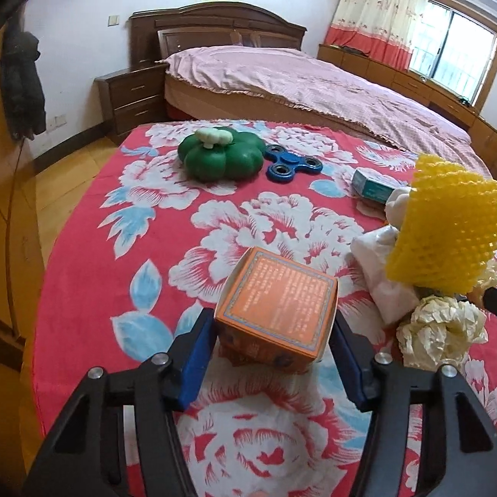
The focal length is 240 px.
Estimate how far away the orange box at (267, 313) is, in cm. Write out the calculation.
Physical size ≈ 5.1 cm
Endpoints: (221, 295), (329, 338)
Apparent size = √((329 − 221)² + (338 − 295)²) = 116 px
Distance = focal length × physical size / apparent size = 240 × 5.1 / 116 = 10.6 cm
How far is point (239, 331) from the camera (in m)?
0.09
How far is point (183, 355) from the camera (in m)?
0.08
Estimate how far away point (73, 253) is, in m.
0.14
